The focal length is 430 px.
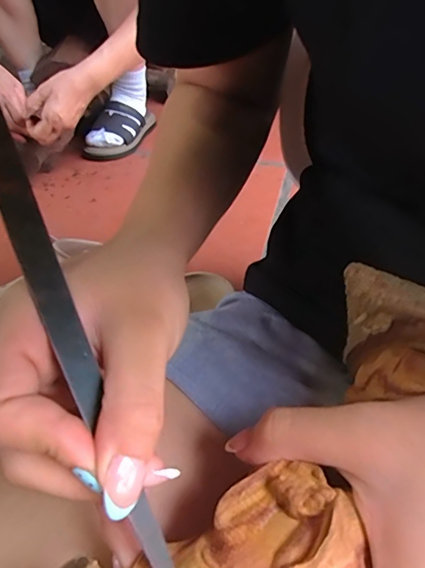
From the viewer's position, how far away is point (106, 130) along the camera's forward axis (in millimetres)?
843

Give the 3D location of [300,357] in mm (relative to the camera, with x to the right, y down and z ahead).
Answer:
(49, 42, 261)

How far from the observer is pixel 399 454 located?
0.15 metres

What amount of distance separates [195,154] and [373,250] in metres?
0.13

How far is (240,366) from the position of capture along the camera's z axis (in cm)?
26.2

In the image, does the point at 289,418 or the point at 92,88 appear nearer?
the point at 289,418

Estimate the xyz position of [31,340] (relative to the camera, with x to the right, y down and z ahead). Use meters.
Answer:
(-0.062, 0.019, 0.143)

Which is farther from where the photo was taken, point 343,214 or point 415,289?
point 343,214

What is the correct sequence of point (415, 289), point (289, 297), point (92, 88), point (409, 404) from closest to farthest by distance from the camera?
1. point (409, 404)
2. point (415, 289)
3. point (289, 297)
4. point (92, 88)

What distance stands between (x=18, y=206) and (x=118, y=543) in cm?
12.6

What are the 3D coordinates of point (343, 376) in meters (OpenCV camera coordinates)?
(0.075, 0.053, 0.266)

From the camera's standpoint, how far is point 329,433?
0.17m

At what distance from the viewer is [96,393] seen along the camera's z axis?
0.15 m

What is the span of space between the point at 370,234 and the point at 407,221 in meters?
0.02

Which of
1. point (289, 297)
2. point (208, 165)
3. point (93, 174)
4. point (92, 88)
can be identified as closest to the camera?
point (208, 165)

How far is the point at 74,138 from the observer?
2.730 feet

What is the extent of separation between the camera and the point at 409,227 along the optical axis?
0.28 metres

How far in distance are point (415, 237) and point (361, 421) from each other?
152 millimetres

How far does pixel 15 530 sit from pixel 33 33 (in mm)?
996

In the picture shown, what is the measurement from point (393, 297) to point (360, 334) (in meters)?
0.03

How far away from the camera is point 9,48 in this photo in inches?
33.66

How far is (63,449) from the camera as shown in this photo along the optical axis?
134 millimetres

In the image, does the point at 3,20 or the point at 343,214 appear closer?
the point at 343,214
